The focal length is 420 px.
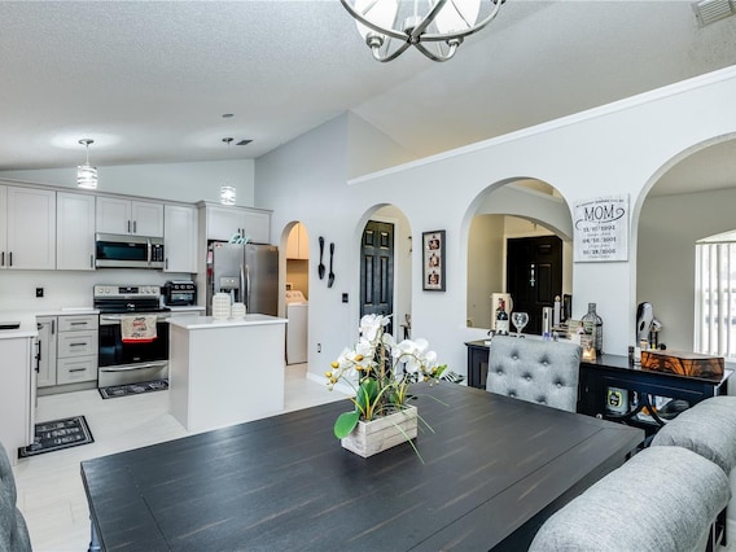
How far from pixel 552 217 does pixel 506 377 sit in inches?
148

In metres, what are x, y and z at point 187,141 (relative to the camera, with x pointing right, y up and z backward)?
(-2.18, 1.61, -4.93)

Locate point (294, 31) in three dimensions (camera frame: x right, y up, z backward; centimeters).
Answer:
(-51, 170, -289)

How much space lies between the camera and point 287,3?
2555 mm

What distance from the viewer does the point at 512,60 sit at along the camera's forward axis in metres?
3.82

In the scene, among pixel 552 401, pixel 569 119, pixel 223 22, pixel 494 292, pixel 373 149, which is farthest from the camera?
pixel 494 292

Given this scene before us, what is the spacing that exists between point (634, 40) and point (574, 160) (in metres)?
1.22

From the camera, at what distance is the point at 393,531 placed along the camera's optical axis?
964mm

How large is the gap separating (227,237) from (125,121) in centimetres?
228

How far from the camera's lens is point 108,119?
3.67 metres

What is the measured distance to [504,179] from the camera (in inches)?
136

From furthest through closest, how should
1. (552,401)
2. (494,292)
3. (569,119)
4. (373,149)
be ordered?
(494,292)
(373,149)
(569,119)
(552,401)

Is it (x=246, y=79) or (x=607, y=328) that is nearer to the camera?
(x=607, y=328)

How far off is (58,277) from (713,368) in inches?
247

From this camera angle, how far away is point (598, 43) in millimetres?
3433

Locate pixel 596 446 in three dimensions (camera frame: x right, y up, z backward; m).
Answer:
(0.79, -0.59, -1.49)

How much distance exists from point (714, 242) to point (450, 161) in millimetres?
3971

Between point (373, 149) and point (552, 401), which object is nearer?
point (552, 401)

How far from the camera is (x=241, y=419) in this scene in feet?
12.3

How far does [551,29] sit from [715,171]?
2.82 meters

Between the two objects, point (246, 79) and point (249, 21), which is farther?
point (246, 79)

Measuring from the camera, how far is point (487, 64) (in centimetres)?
392

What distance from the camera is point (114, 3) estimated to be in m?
2.12
